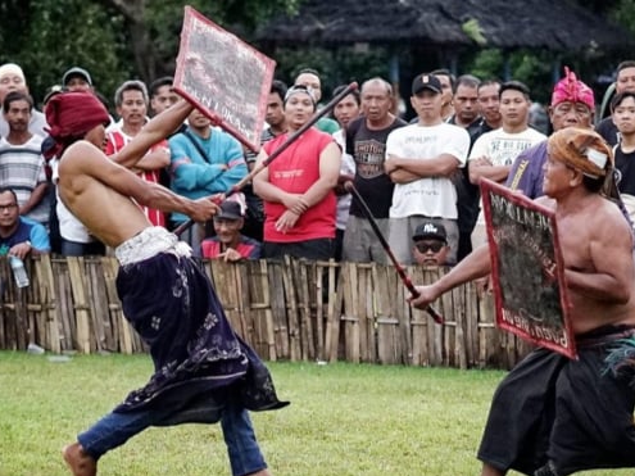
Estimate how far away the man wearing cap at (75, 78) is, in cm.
1539.1
